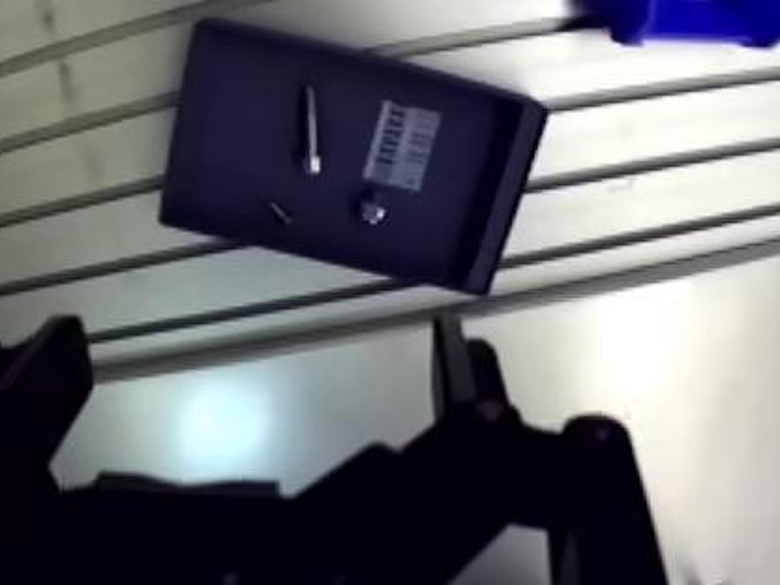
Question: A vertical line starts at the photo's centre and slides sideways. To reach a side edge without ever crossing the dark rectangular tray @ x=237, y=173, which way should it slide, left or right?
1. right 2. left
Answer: 1

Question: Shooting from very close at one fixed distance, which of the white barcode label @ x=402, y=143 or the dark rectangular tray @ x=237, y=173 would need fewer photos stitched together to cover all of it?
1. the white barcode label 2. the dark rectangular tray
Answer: 1

